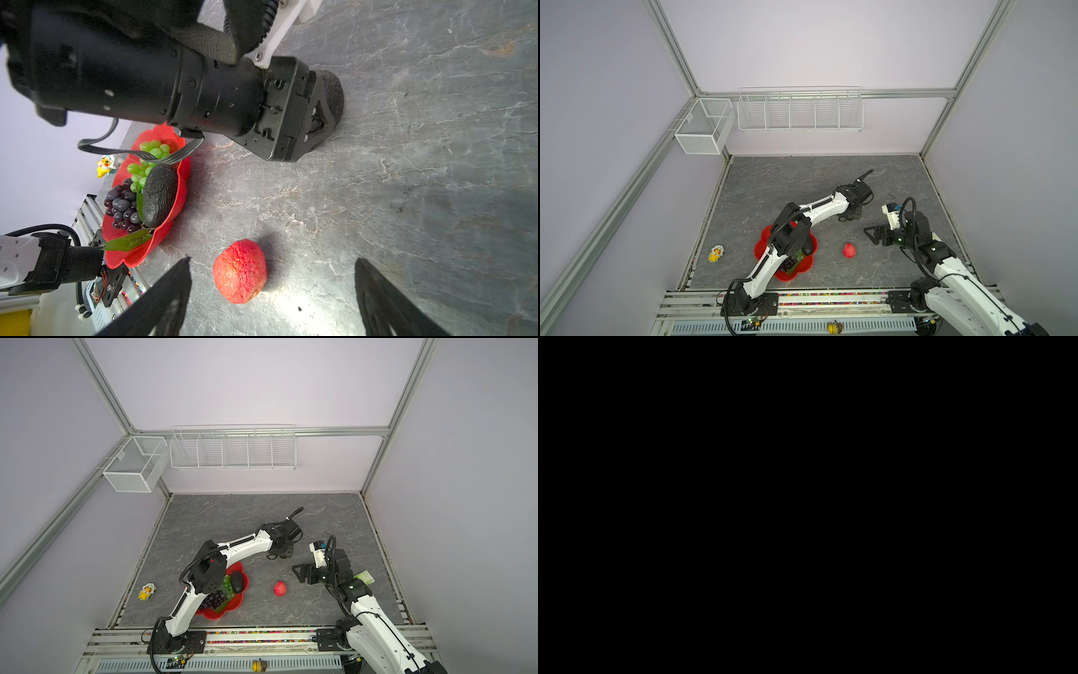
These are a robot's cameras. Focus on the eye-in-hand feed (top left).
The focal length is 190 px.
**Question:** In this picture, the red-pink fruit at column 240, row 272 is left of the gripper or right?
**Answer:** left

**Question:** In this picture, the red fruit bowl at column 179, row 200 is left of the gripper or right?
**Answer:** left

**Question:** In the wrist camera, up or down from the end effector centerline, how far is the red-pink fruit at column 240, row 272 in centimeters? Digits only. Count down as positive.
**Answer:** 8.5

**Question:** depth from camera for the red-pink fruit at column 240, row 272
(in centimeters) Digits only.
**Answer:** 18.4

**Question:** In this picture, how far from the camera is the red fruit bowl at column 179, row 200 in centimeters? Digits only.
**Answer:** 28.6

